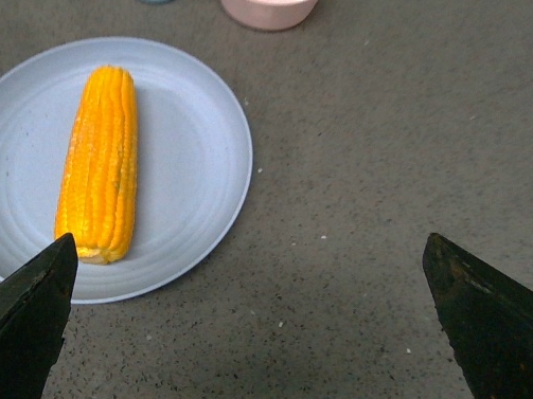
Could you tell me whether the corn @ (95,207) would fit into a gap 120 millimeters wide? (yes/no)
Yes.

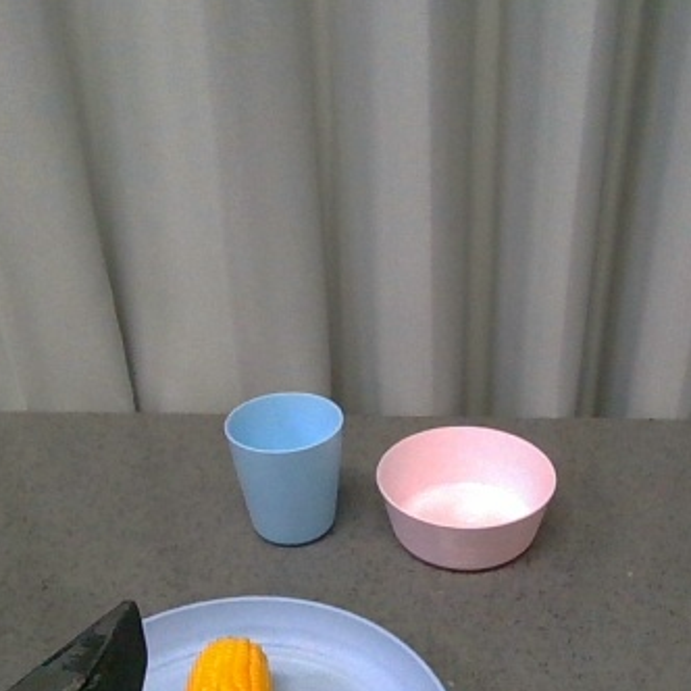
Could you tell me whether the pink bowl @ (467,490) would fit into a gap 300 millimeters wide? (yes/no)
Yes.

